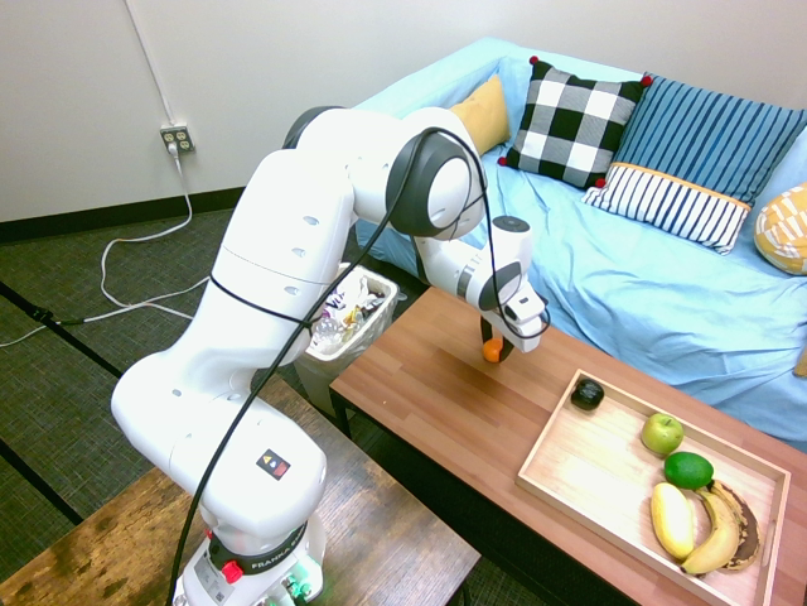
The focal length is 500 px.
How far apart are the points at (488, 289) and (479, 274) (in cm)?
3.0
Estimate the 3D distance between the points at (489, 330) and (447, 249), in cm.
28.5
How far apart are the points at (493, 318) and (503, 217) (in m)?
0.233
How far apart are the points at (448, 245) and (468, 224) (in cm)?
22.3
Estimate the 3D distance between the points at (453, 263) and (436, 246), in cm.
4.1
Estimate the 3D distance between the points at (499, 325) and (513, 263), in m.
0.197
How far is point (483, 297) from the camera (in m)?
0.846
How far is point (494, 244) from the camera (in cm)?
86.3
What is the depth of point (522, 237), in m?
0.871
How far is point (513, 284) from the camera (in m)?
0.871
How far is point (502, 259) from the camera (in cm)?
85.3
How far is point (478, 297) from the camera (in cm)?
85.2
